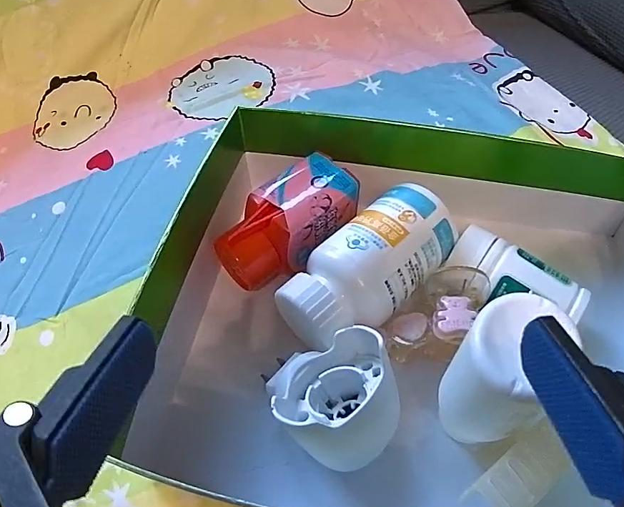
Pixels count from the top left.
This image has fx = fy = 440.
greater camera distance (point column 589, row 253, point column 389, row 415): point column 589, row 253
3D distance between point column 548, row 246 and point column 329, row 275 (centimeters): 16.0
nearer the camera, point column 432, row 104 or point column 121, row 263: point column 121, row 263
sensor-to-point column 511, row 468 distance (centimeters): 15.1
